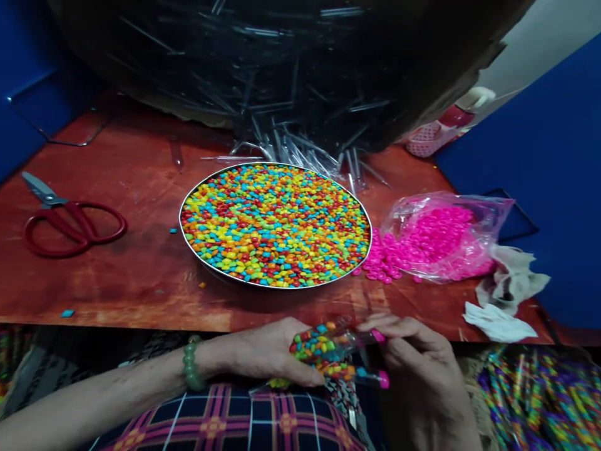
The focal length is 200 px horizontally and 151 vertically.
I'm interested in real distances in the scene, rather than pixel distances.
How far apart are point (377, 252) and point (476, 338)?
0.236 metres

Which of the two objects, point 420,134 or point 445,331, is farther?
point 420,134

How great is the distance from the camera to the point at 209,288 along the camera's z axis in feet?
0.831

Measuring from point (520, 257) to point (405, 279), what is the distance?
22.6 centimetres

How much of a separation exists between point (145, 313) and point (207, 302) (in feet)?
0.222

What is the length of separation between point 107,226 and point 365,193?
471mm

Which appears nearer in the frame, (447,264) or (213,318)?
(213,318)

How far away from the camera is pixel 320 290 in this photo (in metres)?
0.293

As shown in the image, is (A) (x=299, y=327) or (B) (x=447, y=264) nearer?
(A) (x=299, y=327)

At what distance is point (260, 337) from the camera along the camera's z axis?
0.187m

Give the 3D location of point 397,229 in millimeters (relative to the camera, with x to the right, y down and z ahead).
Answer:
(193, 11, 395)

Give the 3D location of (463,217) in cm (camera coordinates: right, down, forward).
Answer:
(34.6, -2.3, 42.8)

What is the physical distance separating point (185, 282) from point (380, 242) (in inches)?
12.90

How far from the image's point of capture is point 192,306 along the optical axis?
0.779 feet

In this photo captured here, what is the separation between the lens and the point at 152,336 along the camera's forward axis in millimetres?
330

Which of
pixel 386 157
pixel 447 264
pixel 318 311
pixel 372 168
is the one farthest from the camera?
pixel 386 157

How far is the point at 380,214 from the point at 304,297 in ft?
0.935

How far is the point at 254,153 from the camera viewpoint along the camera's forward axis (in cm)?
43.3

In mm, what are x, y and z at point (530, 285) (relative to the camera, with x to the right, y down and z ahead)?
(404, 141, 352)

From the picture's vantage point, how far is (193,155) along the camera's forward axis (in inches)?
15.10

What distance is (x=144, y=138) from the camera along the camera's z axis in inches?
14.68

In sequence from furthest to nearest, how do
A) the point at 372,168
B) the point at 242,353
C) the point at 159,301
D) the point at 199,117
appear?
1. the point at 372,168
2. the point at 199,117
3. the point at 159,301
4. the point at 242,353

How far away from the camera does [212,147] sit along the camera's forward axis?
0.406m
